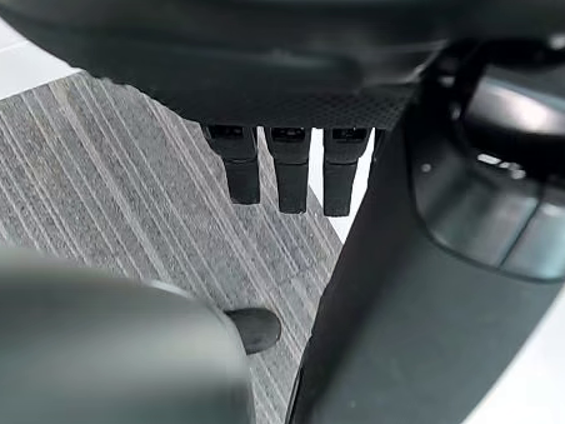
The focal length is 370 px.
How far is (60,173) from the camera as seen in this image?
1.989ft

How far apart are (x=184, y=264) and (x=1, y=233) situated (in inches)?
9.93

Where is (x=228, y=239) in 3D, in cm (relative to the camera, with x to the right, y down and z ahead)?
(-8.7, 4.5, 61.6)

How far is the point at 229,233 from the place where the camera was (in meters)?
0.618

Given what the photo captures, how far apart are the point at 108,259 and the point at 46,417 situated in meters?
0.567

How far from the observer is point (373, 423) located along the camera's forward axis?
66 mm

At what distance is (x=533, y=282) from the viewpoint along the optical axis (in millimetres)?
47

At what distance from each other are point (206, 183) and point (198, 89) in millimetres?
576

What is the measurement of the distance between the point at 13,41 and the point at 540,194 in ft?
1.908

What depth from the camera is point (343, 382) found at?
0.206ft

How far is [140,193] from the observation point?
0.615 metres

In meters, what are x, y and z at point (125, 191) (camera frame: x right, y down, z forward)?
(-0.240, -0.030, 0.612)

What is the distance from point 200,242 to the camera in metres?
0.608

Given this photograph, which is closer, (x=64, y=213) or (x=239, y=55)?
(x=239, y=55)

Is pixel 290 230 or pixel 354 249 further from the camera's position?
pixel 290 230

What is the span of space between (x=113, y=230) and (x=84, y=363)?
22.08 inches

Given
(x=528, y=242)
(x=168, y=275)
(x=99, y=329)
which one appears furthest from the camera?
(x=168, y=275)

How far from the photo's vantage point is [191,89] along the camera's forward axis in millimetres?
68

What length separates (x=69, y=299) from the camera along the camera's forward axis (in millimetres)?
95

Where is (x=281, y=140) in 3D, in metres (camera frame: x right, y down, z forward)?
(0.000, -0.023, 0.122)

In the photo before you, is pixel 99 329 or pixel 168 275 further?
pixel 168 275

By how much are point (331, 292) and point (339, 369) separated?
0.013 m

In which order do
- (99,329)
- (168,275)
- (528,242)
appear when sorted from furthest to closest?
(168,275), (99,329), (528,242)
